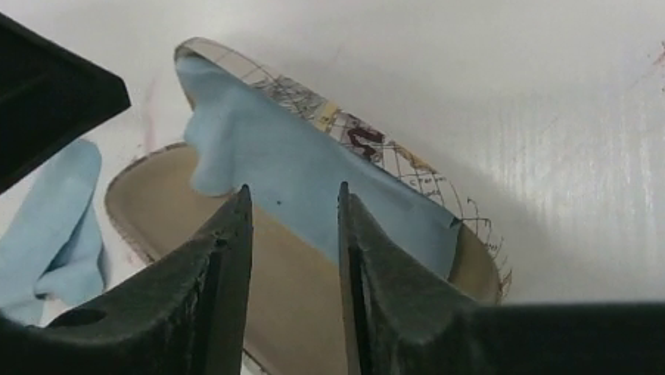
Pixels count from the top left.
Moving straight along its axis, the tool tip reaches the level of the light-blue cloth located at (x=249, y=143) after 7.5 centimeters.
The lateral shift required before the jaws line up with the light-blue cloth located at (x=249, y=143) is 2.2 centimeters to the left.
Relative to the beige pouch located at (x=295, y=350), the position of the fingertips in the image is higher.
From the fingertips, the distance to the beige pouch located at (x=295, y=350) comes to 7.6 centimeters.
